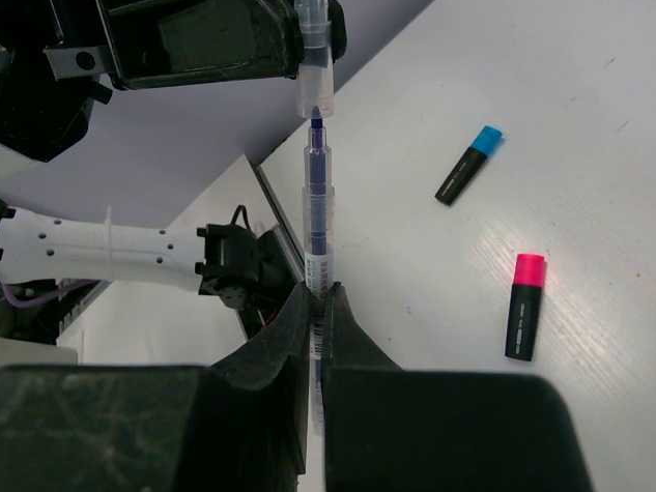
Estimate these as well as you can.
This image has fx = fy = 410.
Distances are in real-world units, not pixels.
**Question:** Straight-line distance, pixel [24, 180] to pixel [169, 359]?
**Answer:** Approx. 361 mm.

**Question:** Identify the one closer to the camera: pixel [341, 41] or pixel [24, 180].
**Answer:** Pixel [341, 41].

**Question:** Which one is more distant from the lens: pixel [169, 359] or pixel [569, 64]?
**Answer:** Pixel [169, 359].

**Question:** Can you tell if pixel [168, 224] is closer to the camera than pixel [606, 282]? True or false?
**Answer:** False.

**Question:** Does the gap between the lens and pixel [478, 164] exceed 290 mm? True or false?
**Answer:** True.

